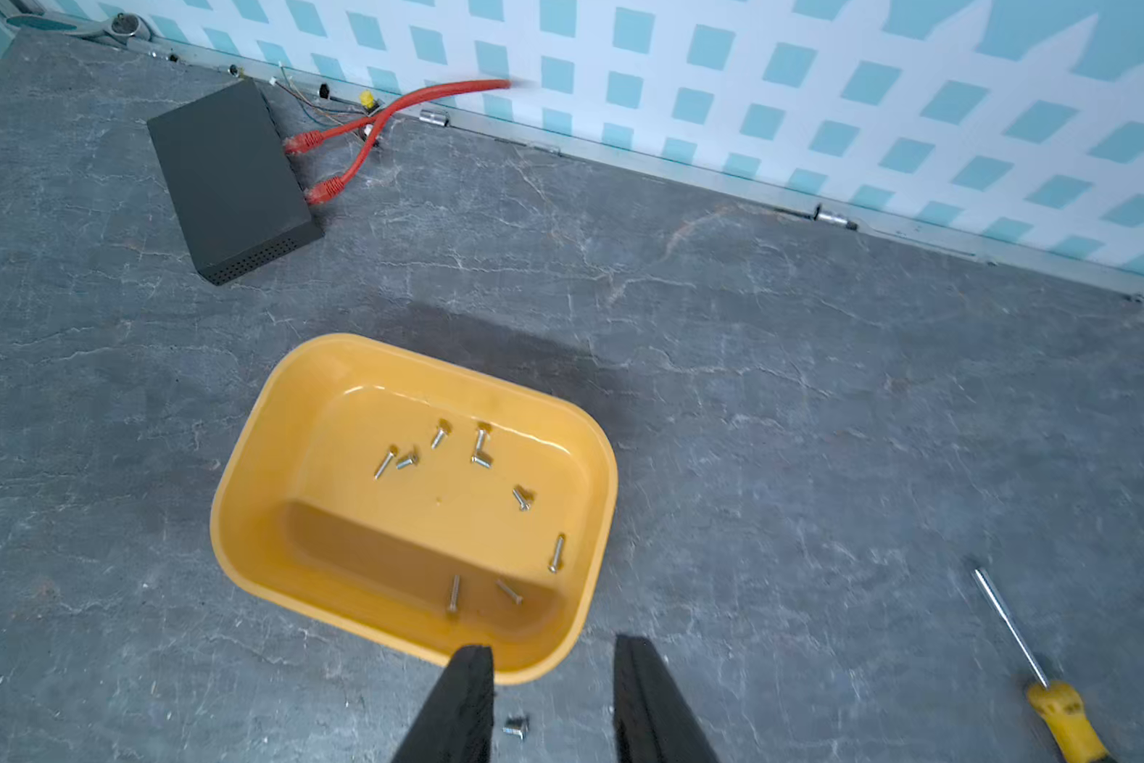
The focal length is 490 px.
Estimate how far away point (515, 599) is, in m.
0.348
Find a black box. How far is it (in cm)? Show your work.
Location: (233, 184)
Edges: (195, 101), (264, 262)
Apparent size = sqrt((264 - 195)**2 + (262 - 101)**2) = 175 px
Physical size ~ 16.1 cm
Depth = focal length * physical size / apparent size = 490 * 16.1 / 175 = 45.1 cm
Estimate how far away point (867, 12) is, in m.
0.326
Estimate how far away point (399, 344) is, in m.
0.406
